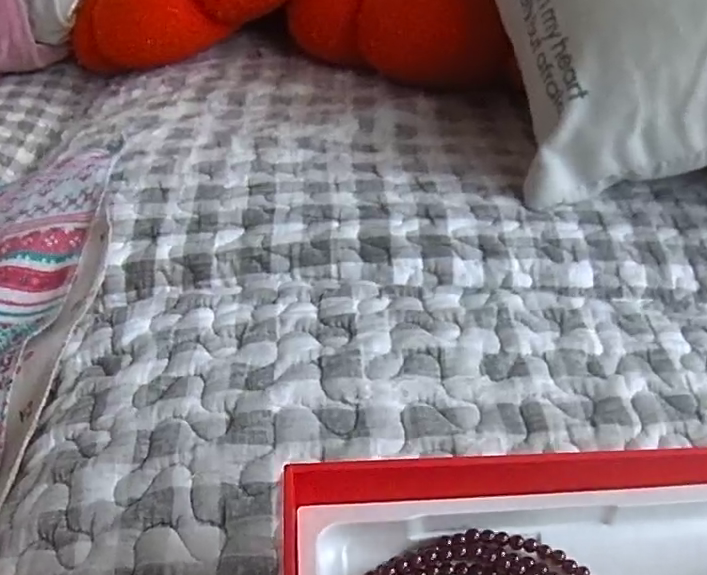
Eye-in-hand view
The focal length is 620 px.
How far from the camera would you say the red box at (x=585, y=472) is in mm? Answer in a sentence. The red box at (x=585, y=472) appears at a camera distance of 183 mm.
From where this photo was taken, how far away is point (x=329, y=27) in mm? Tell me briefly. Measured from the camera, point (x=329, y=27) is 617 mm away.
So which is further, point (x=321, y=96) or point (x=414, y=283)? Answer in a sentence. Of point (x=321, y=96) and point (x=414, y=283), the more distant from the viewpoint is point (x=321, y=96).
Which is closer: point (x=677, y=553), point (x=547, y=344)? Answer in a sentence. Of point (x=677, y=553) and point (x=547, y=344), the shallower in depth is point (x=677, y=553).
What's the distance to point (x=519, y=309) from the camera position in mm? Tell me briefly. The camera depth at point (x=519, y=309) is 332 mm.
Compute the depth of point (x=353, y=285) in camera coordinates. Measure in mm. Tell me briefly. In camera coordinates, point (x=353, y=285) has a depth of 353 mm.
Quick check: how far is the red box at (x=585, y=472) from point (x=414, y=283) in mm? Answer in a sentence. The 3D distance between the red box at (x=585, y=472) and point (x=414, y=283) comes to 194 mm.
